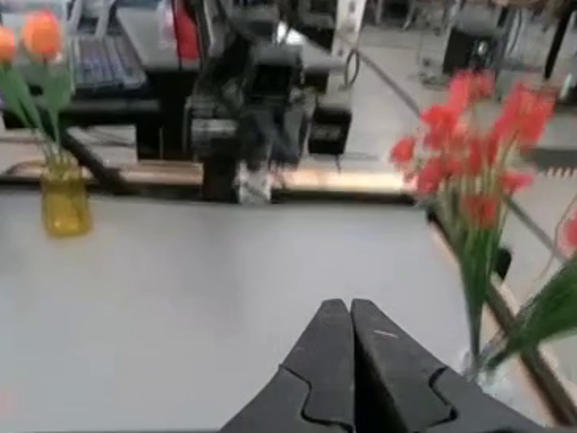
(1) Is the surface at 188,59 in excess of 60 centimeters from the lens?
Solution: Yes
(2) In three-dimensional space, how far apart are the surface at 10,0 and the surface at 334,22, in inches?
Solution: 163.3 inches
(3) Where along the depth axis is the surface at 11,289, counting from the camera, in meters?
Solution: 0.639 meters
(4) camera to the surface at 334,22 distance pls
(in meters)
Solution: 4.994 meters
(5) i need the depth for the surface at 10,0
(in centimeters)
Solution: 123.5 centimeters
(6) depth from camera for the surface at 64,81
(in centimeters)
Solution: 59.7 centimeters
